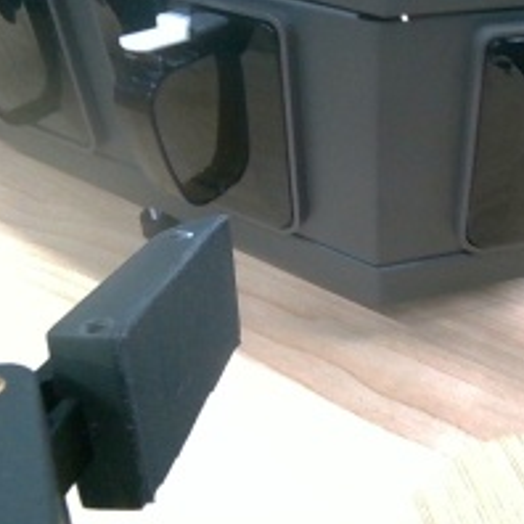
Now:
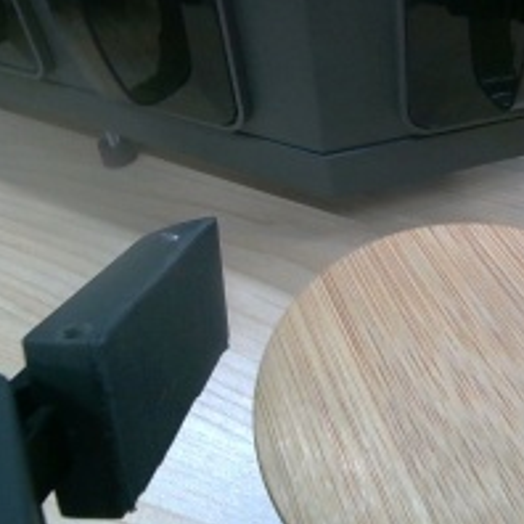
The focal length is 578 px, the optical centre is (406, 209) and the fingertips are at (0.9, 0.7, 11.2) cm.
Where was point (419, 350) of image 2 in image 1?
out of view
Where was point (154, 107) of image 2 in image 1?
[208, 204]
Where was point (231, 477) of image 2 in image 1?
out of view
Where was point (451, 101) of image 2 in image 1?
[508, 222]
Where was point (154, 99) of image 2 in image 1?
[209, 197]
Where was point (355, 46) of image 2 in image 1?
[421, 170]
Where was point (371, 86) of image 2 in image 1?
[432, 206]
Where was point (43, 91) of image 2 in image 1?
[93, 162]
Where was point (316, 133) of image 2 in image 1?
[372, 248]
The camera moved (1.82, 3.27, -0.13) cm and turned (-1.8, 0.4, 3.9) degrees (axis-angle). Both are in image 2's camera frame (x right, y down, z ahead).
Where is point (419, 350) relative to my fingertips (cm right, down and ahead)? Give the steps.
Same point in image 1: out of view, so can't triangulate
Depth: about 8.7 cm
Right of the camera = (x - centre x) * depth / focal length = (419 - 406) * 8.7 / 578 = 0.2 cm
Down from the camera = (y - centre y) * depth / focal length = (350 - 209) * 8.7 / 578 = 2.1 cm
Offset = (right, down, depth) - fingertips = (0.2, 2.1, 8.7) - (0.9, 0.7, 11.2) = (-0.7, 1.4, -2.5) cm
Between the fingers? maybe
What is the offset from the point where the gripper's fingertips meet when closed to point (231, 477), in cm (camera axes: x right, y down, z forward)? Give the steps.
Same point in image 1: out of view, so can't triangulate
Depth: about 15.4 cm
Right of the camera = (x - centre x) * depth / focal length = (231 - 406) * 15.4 / 578 = -4.7 cm
Down from the camera = (y - centre y) * depth / focal length = (477 - 209) * 15.4 / 578 = 7.1 cm
Offset = (right, down, depth) - fingertips = (-4.7, 7.1, 15.4) - (0.9, 0.7, 11.2) = (-5.6, 6.4, 4.2) cm
Between the fingers? no
